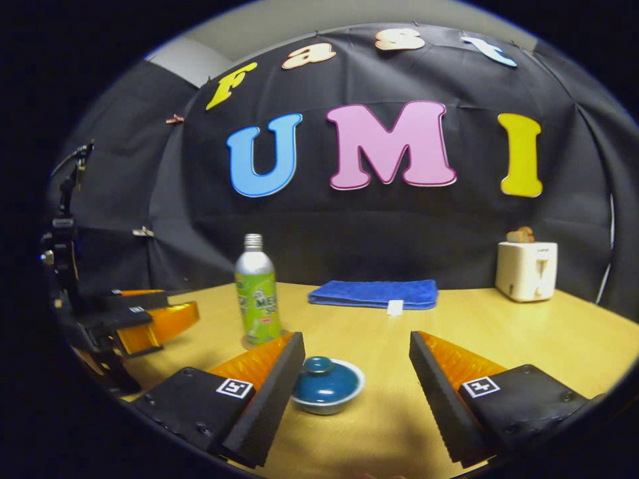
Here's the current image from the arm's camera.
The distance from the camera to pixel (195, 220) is 91 cm.
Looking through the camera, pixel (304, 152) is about 67 cm away.
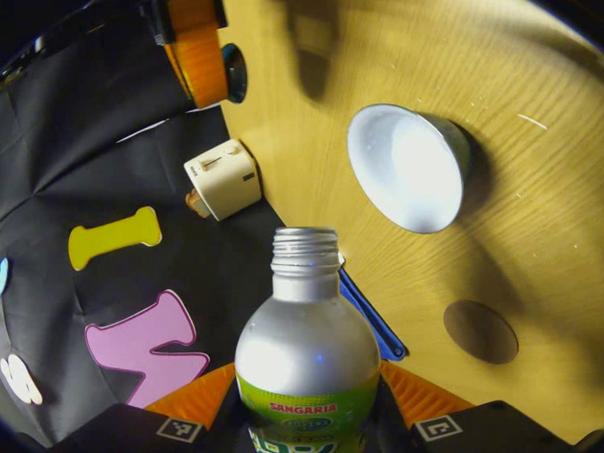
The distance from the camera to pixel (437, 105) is 15 cm.
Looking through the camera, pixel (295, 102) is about 34 cm away.
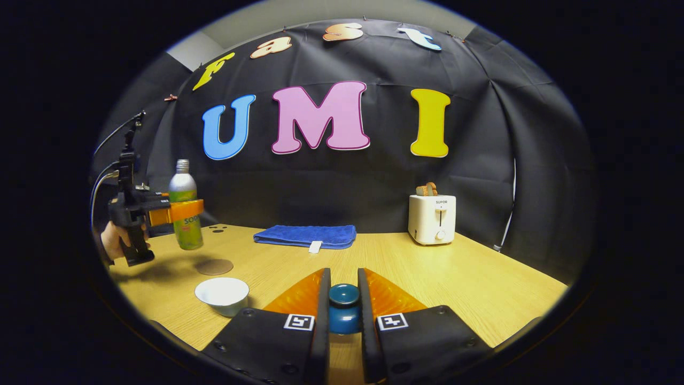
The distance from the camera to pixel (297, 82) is 55 cm.
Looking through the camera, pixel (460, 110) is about 50 cm away.
